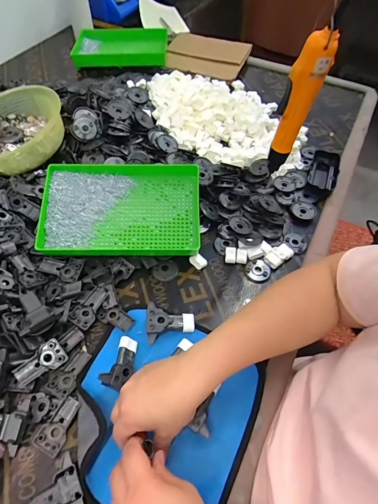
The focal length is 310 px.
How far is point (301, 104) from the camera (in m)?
0.419
